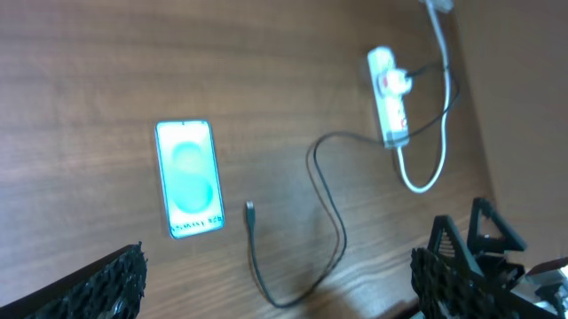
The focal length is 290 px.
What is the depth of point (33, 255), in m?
0.288
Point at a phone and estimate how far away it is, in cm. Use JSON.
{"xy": [184, 136], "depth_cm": 37.5}
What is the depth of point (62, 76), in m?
0.323
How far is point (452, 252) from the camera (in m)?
0.332
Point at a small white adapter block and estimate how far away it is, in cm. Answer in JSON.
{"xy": [391, 82], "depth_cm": 55.2}
